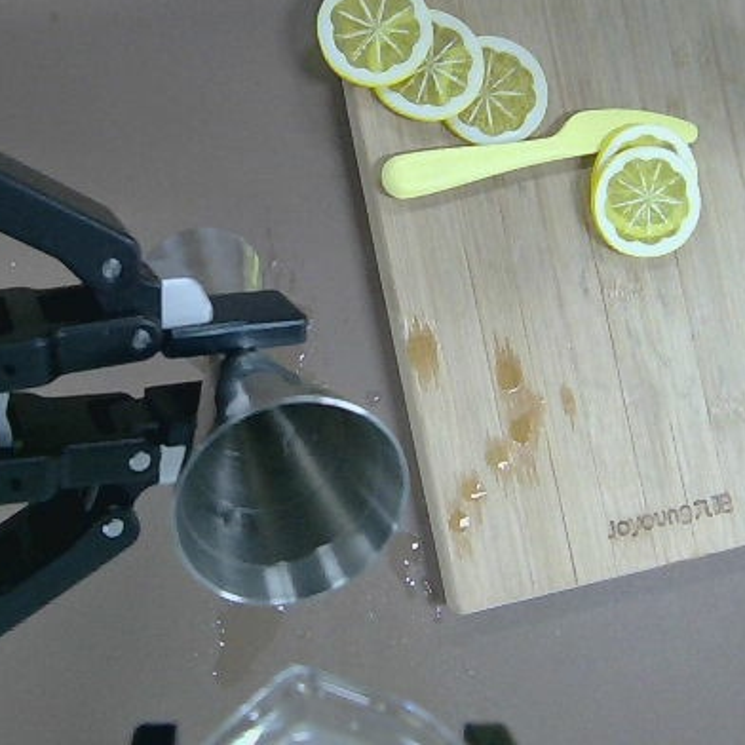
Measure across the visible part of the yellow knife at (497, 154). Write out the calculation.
Physical span ≈ 16.3 cm
Endpoints: (381, 178), (678, 119)
Span in the image = √((678 − 381)² + (178 − 119)²) = 303 px
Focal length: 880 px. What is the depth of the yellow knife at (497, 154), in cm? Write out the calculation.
Depth = focal length × physical span / span in the image = 880 × 16.3 / 303 = 47.3 cm
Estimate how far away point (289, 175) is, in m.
0.454
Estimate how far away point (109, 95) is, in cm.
44.6
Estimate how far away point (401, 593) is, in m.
0.447
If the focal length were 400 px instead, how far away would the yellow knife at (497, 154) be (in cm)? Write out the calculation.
Depth = focal length × physical span / span in the image = 400 × 16.3 / 303 = 21.5 cm
